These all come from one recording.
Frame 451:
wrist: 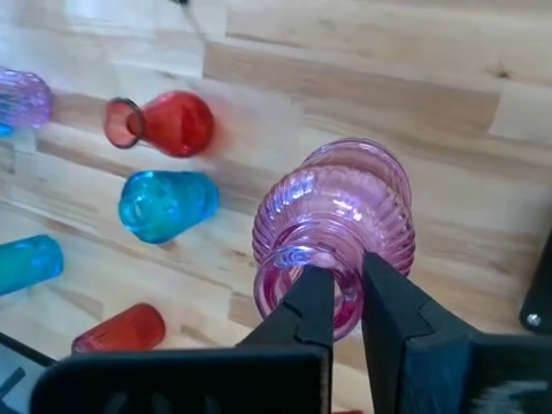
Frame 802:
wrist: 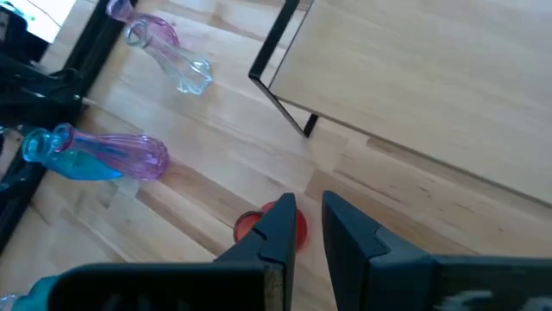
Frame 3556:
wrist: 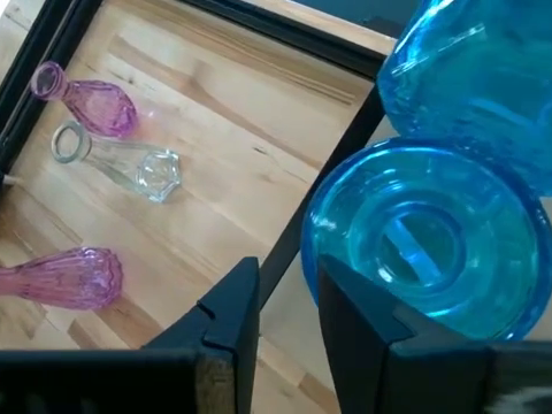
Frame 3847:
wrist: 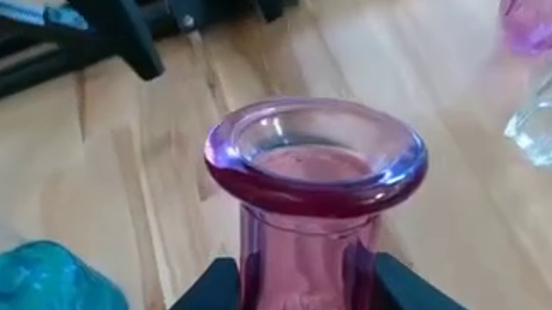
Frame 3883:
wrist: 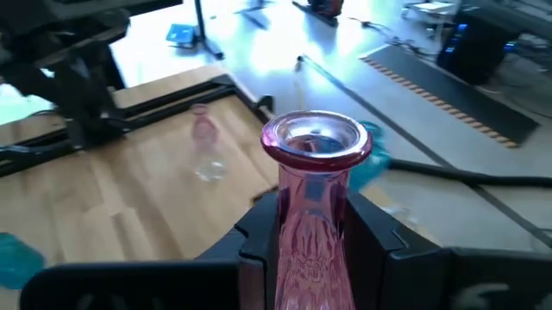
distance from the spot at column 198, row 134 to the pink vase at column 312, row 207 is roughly 60.1 cm
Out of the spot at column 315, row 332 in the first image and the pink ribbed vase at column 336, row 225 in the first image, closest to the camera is the spot at column 315, row 332 in the first image.
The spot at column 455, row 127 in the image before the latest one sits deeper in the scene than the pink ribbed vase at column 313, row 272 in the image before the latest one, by 34.2 cm.
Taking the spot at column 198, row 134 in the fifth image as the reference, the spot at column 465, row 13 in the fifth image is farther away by 172.0 cm.
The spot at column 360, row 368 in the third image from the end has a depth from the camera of 7.3 cm.
